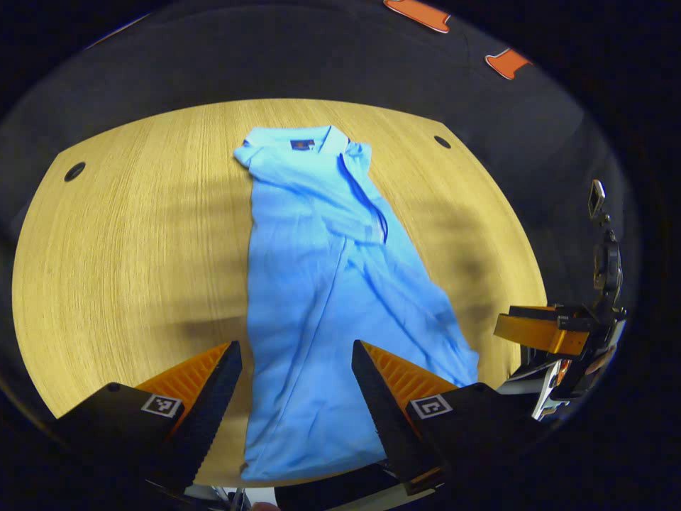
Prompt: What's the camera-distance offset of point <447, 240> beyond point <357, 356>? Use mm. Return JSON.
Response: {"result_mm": 206}

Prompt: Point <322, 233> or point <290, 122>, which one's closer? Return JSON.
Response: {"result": "point <322, 233>"}

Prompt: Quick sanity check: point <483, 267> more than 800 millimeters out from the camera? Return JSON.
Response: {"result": false}

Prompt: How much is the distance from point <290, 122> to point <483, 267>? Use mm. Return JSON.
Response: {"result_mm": 471}

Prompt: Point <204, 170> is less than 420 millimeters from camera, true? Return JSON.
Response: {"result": true}

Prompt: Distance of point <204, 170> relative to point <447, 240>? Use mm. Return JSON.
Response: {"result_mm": 395}

